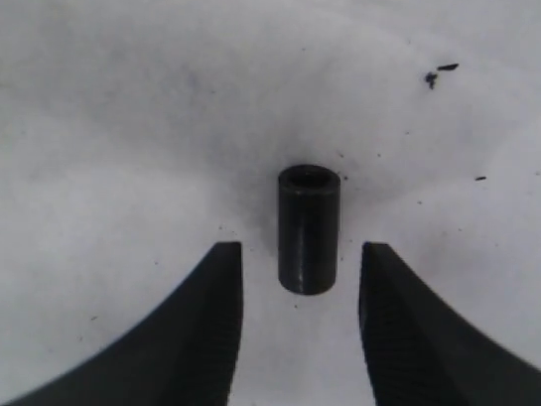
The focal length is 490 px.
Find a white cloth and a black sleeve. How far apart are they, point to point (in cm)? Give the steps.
White cloth: pixel (130, 77), depth ≈ 12.2 cm
Black sleeve: pixel (310, 229), depth ≈ 13.3 cm
Gap in the image plane ≈ 6.0 cm
Depth gap = 13.3 - 12.2 = 1.1 cm
Straight-line distance = √(gap in the image plane² + depth gap²) = √(6.0² + 1.1²) = 6.1 cm
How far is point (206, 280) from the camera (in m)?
0.095
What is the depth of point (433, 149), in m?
0.151
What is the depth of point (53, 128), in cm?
12.2
